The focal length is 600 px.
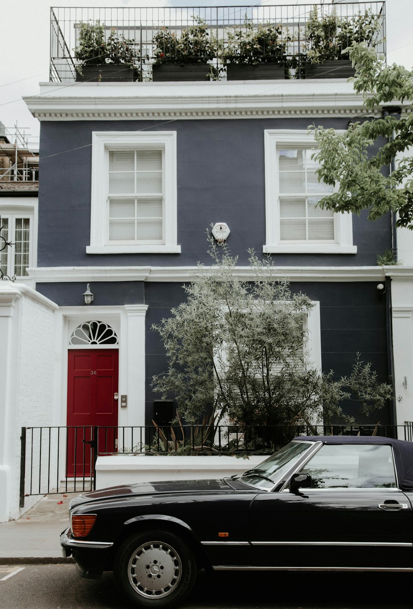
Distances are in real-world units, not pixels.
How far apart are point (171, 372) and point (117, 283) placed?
2293 millimetres

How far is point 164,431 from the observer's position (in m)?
10.5

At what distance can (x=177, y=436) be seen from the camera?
34.2ft

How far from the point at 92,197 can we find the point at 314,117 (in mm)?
4615

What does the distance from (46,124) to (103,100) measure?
1232 mm

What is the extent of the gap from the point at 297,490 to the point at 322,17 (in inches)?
396

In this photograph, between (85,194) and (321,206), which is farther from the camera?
(85,194)

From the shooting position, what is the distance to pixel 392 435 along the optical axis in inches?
405

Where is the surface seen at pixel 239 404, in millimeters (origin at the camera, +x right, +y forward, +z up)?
(508, 9250, -1541)

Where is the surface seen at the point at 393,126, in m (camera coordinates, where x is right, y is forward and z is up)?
(2.68, 8.58, 2.55)

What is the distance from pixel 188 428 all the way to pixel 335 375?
9.57ft

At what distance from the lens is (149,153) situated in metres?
12.0

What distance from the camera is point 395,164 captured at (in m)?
11.6

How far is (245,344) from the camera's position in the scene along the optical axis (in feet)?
29.5

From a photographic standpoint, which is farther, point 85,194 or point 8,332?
point 85,194

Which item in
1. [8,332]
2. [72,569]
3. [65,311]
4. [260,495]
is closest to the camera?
[260,495]

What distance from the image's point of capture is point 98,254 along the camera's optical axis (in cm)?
1142

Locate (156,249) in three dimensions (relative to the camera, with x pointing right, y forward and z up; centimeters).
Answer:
(-96, 1141, 106)

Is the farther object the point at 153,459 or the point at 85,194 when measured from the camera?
the point at 85,194

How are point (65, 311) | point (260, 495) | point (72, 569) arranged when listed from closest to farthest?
point (260, 495)
point (72, 569)
point (65, 311)

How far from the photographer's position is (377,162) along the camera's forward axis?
8.77 meters

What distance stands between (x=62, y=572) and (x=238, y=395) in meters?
3.92

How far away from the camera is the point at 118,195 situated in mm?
11734
